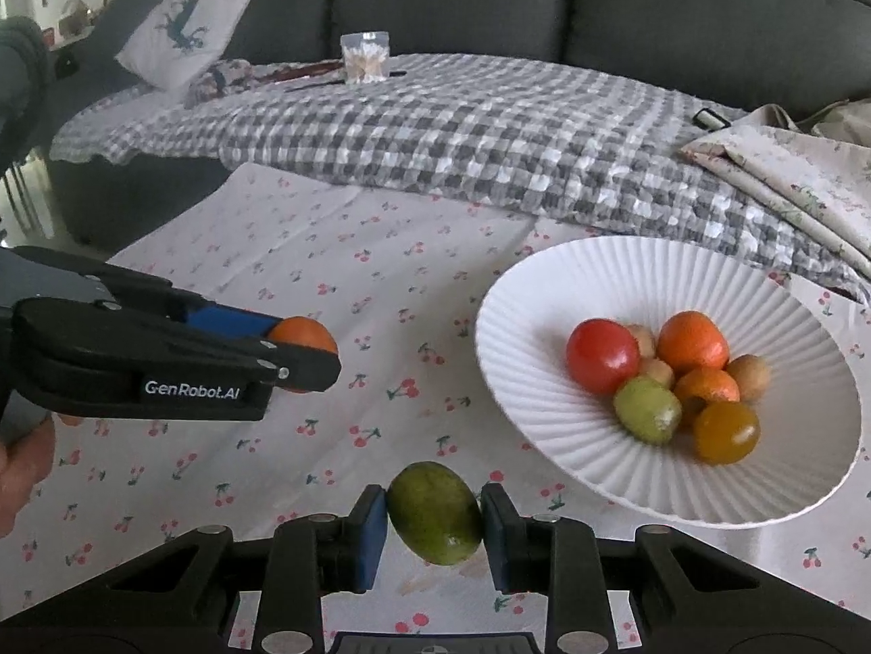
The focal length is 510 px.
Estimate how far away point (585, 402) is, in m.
0.244
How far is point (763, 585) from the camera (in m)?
0.061
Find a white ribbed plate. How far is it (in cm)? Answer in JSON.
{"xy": [571, 287], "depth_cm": 29.5}
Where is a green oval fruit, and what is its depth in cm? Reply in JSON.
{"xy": [436, 511], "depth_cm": 12.9}
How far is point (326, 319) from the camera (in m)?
0.337
